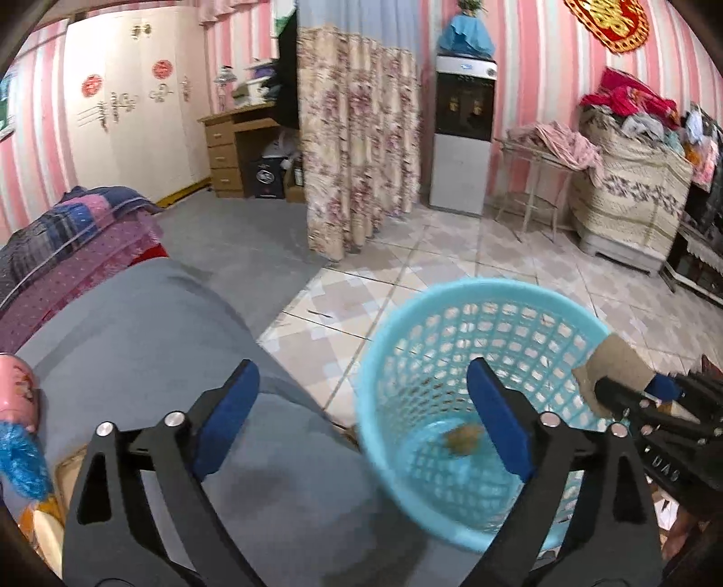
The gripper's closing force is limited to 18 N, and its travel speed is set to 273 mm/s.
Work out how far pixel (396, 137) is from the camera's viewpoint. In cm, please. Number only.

121.4

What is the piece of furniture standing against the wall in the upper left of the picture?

It is a white wardrobe.

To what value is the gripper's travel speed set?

273 mm/s.

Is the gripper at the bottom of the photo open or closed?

The gripper is open.

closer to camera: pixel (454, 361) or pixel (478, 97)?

pixel (454, 361)

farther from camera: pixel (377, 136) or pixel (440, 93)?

pixel (440, 93)

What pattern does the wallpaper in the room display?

Pink and white vertical stripes.

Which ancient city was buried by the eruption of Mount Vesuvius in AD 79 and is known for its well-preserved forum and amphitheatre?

Pompeii.

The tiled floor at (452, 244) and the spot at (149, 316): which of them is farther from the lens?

tiled floor

